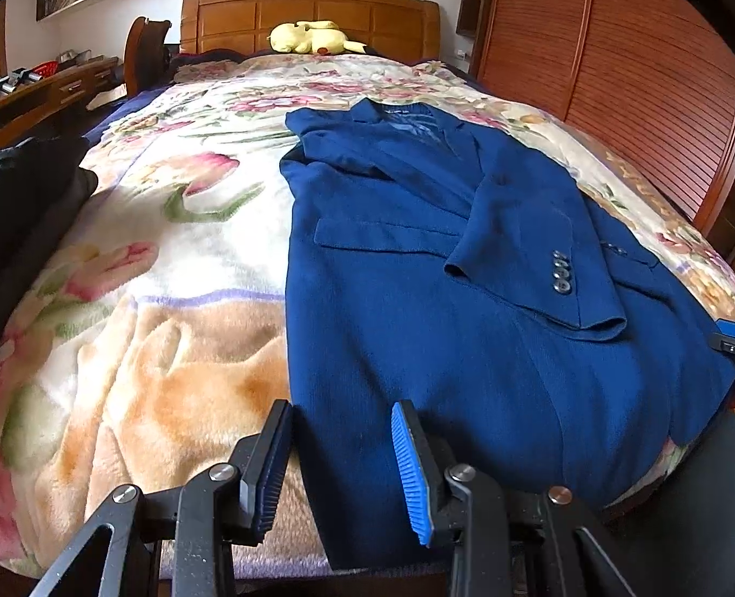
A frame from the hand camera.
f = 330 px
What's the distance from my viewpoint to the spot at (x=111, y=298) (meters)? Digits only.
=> 0.165
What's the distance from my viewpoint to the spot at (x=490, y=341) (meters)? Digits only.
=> 0.155
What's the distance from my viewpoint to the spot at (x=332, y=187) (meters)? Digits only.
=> 0.273
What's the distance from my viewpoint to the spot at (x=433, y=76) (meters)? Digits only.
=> 1.186
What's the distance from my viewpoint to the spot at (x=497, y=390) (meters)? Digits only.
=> 0.134
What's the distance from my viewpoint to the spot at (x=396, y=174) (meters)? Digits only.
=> 0.312
